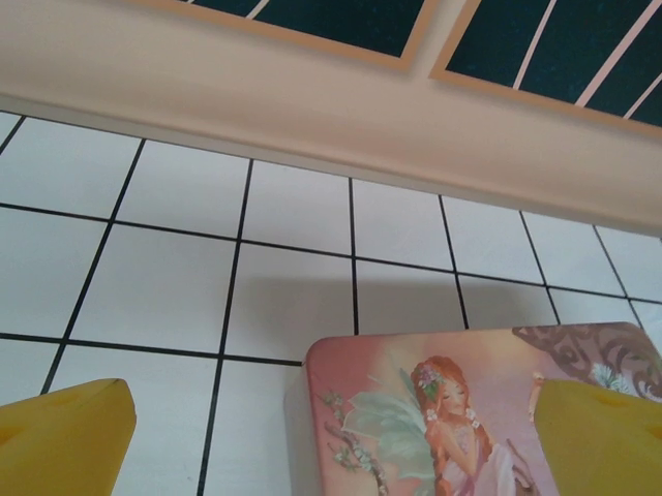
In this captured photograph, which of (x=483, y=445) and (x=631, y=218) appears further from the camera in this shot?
(x=631, y=218)

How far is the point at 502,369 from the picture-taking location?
0.234 m

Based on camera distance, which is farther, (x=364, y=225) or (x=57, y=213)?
(x=364, y=225)

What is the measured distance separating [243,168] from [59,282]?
179 mm

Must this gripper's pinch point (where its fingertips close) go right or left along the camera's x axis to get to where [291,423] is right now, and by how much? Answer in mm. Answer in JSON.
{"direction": "left", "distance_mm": 26}

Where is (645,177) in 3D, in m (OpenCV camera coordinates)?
(0.366, -0.084, 0.467)

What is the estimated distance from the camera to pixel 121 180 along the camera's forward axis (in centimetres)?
34.3

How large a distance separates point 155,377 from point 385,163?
30.2 cm

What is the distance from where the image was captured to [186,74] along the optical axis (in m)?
0.366

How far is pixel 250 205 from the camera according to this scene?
1.190 ft

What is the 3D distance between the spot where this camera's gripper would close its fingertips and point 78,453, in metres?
0.052

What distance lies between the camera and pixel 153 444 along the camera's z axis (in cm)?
24.2

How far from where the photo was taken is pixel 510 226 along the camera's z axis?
0.435 m

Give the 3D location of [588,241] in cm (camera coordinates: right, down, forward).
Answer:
(29.1, -1.0, 45.6)

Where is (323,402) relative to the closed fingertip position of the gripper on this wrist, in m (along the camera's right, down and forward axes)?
(-0.004, 0.040, 0.105)

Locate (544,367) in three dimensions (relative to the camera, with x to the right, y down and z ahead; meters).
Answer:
(0.128, 0.070, 0.242)

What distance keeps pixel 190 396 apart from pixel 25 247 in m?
0.163

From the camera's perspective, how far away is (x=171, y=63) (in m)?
0.357

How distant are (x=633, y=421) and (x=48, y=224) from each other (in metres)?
0.355

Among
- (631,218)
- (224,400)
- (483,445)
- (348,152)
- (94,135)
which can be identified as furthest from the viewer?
(631,218)

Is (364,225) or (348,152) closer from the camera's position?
(364,225)

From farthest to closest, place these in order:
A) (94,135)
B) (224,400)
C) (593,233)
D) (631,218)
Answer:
(631,218), (593,233), (94,135), (224,400)

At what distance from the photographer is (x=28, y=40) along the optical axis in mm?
342

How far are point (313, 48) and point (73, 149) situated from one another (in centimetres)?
22.4

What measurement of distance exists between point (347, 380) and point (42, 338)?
19.9 cm

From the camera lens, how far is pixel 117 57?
0.353m

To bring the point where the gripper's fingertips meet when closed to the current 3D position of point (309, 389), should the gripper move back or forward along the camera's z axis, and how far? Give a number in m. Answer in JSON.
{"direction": "forward", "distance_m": 0.109}
